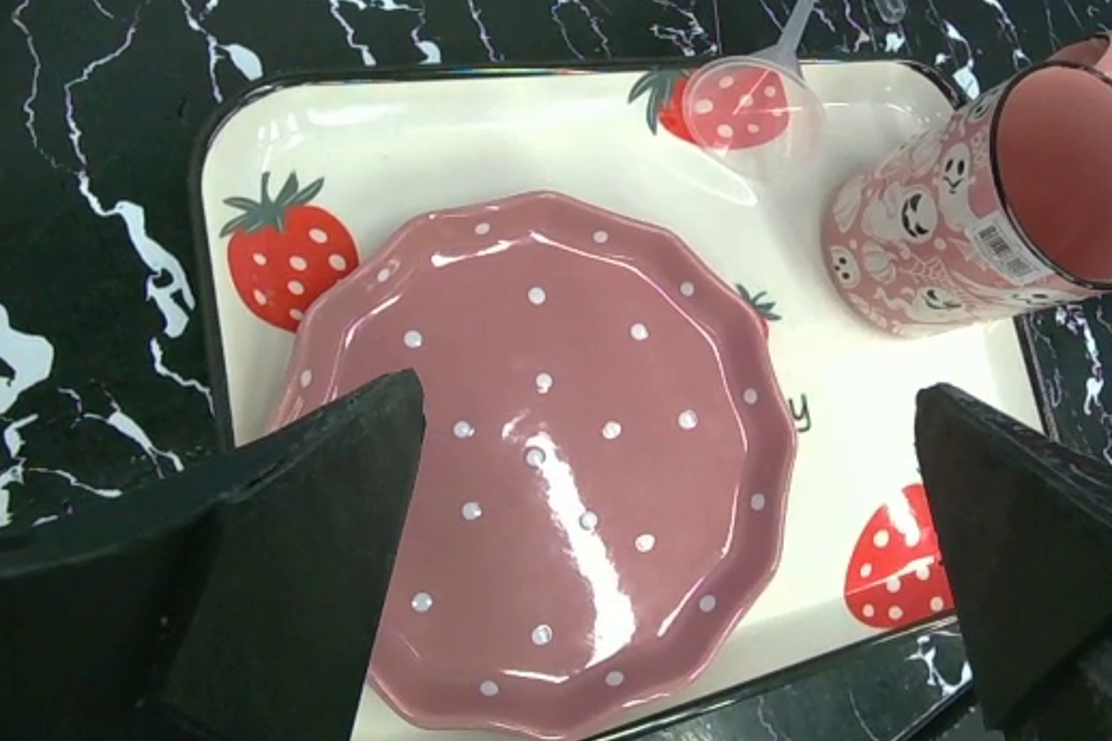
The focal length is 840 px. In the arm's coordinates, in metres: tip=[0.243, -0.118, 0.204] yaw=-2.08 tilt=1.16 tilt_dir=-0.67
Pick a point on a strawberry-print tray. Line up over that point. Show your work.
Strawberry-print tray: at (316, 166)
Spot straight below the gripper: (509, 458)
Offset right in the picture ≈ -0.079 m
Offset up in the picture ≈ 0.107 m
Picture right, in the arm's axes = (cos(yaw), sin(yaw)) = (cos(-2.08), sin(-2.08)) = (-0.487, -0.873)
Picture up, in the arm's axes = (-sin(yaw), cos(yaw)) = (0.873, -0.487)
Move = offset right × picture right + offset up × picture up = -0.079 × (-0.487, -0.873) + 0.107 × (0.873, -0.487) = (0.132, 0.017) m
Goal = tip + move = (0.243, -0.118) + (0.132, 0.017) = (0.375, -0.101) m
Distance to move = √(0.132² + 0.017²) = 0.133 m
Lined up before the move (within 0.02 m)? 0.133 ≥ 0.02, so no
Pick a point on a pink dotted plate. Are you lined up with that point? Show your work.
Pink dotted plate: at (591, 531)
Spot straight below the gripper: (509, 458)
Offset right in the picture ≈ 0.033 m
Offset up in the picture ≈ -0.026 m
Picture right, in the arm's axes = (cos(yaw), sin(yaw)) = (cos(-2.08), sin(-2.08)) = (-0.487, -0.873)
Picture up, in the arm's axes = (-sin(yaw), cos(yaw)) = (0.873, -0.487)
Move = offset right × picture right + offset up × picture up = 0.033 × (-0.487, -0.873) + (-0.026) × (0.873, -0.487) = (-0.039, -0.016) m
Goal = tip + move = (0.243, -0.118) + (-0.039, -0.016) = (0.204, -0.134) m
Distance to move = √((-0.039)² + (-0.016)²) = 0.042 m
Lined up (within 0.02 m)? 0.042 ≥ 0.02, so no
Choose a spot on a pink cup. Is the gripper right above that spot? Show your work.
Pink cup: at (992, 207)
Spot straight below the gripper: (509, 458)
Offset right in the picture ≈ 0.143 m
Offset up in the picture ≈ 0.083 m
Picture right, in the arm's axes = (cos(yaw), sin(yaw)) = (cos(-2.08), sin(-2.08)) = (-0.487, -0.873)
Picture up, in the arm's axes = (-sin(yaw), cos(yaw)) = (0.873, -0.487)
Move = offset right × picture right + offset up × picture up = 0.143 × (-0.487, -0.873) + 0.083 × (0.873, -0.487) = (0.003, -0.165) m
Goal = tip + move = (0.243, -0.118) + (0.003, -0.165) = (0.246, -0.283) m
Distance to move = √(0.003² + (-0.165)²) = 0.165 m
Lined up (within 0.02 m)? 0.165 ≥ 0.02, so no
